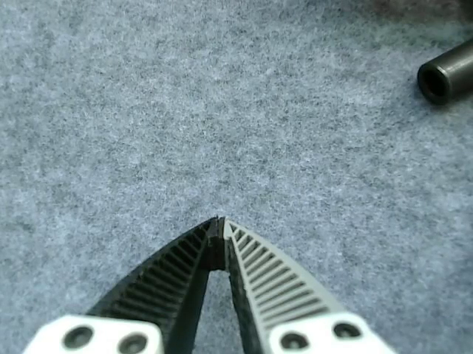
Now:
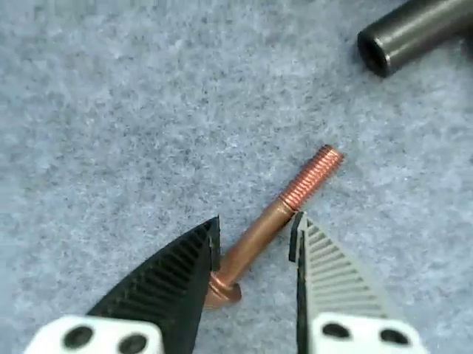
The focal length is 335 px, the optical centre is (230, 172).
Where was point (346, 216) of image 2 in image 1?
[416, 240]
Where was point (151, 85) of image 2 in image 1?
[240, 103]
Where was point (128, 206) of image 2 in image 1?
[202, 209]
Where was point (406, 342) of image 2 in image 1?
on the gripper
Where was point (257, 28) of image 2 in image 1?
[333, 65]
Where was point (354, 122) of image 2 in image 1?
[420, 148]
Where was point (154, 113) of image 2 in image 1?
[240, 126]
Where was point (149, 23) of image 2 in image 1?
[245, 57]
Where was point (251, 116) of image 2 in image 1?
[325, 135]
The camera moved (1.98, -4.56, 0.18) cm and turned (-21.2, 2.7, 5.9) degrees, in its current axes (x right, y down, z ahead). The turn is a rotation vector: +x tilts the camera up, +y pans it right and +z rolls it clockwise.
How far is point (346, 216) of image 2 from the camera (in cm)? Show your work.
Same point in image 1: (416, 240)
Lens distortion: small
Corrected for the turn = (416, 240) rotated by (21.2, -2.7, -5.9) degrees = (396, 96)
Disparity in y = 96 - 216 = -120 px
Pixels from centre = 96 - 172 = -76 px
Depth = (focal length * move down - pixels from centre * move ahead) / disparity = (335 * (-4.56) - (-76) * 0.18) / (-120) = (-1527.6 - (-13.68)) / (-120) = -1513.92 / (-120) = 12.6 cm
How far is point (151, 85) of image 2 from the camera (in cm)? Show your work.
Same point in image 1: (240, 103)
Lens distortion: small
Corrected for the turn = (240, 103) rotated by (21.2, -2.7, -5.9) degrees = (209, -44)
Disparity in y = -44 - 85 = -129 px
Pixels from centre = -44 - 172 = -216 px
Depth = (focal length * move down - pixels from centre * move ahead) / disparity = (335 * (-4.56) - (-216) * 0.18) / (-129) = (-1527.6 - (-38.88)) / (-129) = -1488.72 / (-129) = 11.5 cm
